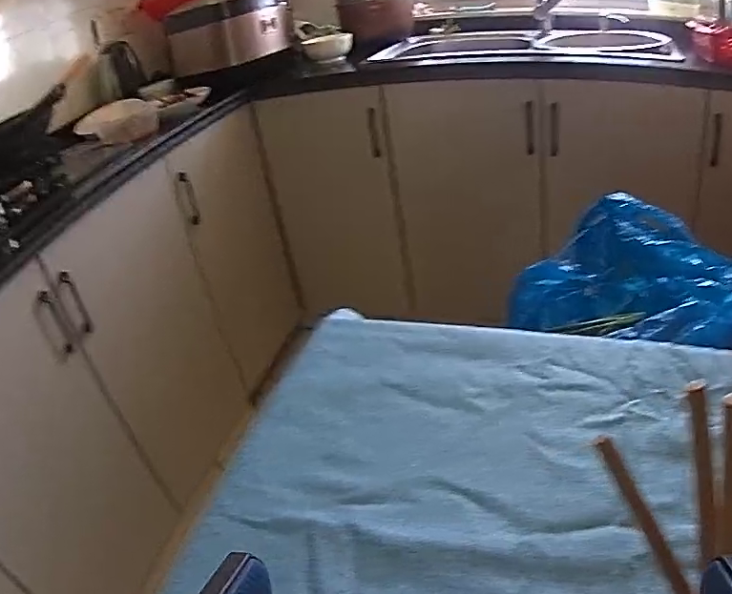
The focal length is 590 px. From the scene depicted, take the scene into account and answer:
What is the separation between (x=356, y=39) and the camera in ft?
5.263

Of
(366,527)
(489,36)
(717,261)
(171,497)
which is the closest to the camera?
(366,527)

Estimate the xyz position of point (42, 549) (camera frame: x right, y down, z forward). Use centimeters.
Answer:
(-59.4, 40.0, 85.4)

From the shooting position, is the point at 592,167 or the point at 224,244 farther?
the point at 224,244

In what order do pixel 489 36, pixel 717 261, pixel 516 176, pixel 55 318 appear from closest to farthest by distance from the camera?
pixel 717 261
pixel 55 318
pixel 516 176
pixel 489 36

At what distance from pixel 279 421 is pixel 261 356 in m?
1.174

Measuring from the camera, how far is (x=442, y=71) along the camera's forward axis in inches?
49.94

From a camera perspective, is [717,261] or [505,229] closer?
[717,261]

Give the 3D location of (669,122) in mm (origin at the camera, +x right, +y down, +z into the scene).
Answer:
(639, -412, 1134)

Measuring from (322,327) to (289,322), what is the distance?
1.219m

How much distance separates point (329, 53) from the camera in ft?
4.953

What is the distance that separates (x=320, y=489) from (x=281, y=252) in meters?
1.332

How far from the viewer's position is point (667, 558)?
5.46 inches

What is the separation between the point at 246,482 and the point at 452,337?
0.218m

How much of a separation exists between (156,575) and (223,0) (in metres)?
1.333

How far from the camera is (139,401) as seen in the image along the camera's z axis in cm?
114.6

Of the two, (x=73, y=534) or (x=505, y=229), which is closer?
(x=73, y=534)

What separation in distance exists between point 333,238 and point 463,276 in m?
0.373

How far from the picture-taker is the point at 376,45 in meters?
1.602

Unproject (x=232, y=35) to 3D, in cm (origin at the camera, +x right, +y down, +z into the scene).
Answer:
(-35.7, -65.9, 135.4)

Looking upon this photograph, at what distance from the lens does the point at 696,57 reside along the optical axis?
44.76 inches

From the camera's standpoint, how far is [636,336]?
1.975 ft

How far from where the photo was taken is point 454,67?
1.254m
